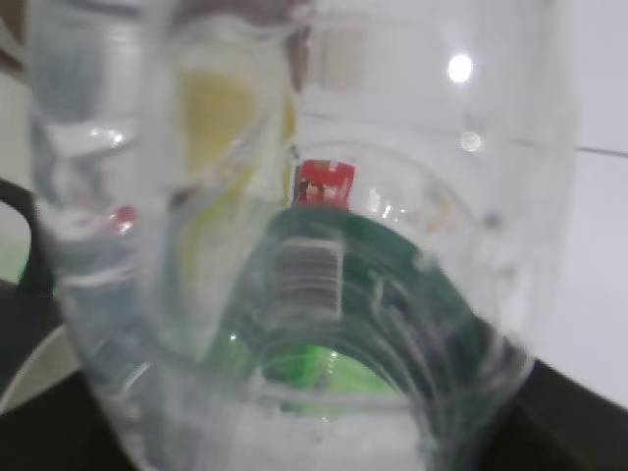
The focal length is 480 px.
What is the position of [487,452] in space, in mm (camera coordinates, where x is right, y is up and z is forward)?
(27, -37, 76)

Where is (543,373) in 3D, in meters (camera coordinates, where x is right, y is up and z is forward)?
(0.036, -0.025, 0.078)

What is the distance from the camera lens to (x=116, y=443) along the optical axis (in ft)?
0.235

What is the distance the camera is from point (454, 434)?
9.3 centimetres

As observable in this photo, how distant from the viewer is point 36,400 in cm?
7.4

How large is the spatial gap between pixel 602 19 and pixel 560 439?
317 millimetres

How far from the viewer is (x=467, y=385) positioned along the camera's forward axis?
3.35 inches

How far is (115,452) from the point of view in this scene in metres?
0.071

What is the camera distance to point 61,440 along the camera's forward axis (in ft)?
0.203

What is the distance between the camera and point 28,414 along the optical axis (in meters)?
0.069

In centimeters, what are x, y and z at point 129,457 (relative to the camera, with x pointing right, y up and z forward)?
(-2.9, -3.8, 7.7)

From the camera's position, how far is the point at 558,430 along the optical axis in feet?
0.201

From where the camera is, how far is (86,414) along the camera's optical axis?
68mm
